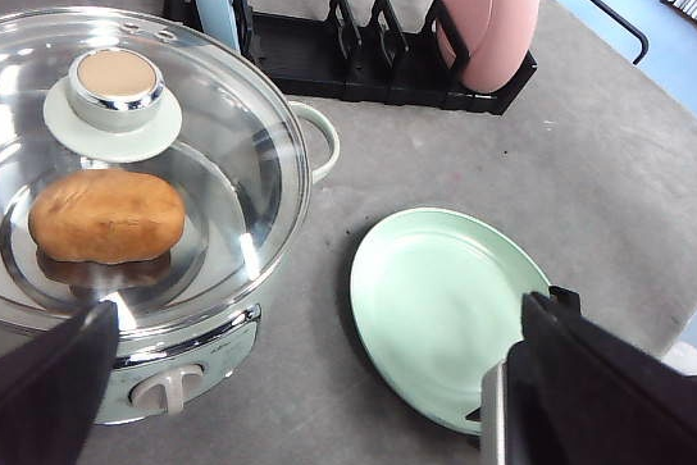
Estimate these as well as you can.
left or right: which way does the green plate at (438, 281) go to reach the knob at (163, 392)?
Left
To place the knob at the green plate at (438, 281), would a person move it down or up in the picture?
Up
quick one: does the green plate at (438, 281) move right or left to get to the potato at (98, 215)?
Left
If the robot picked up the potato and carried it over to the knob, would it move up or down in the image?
Down
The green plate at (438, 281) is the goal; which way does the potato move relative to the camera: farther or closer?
Farther
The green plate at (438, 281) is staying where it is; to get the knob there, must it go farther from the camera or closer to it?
Farther
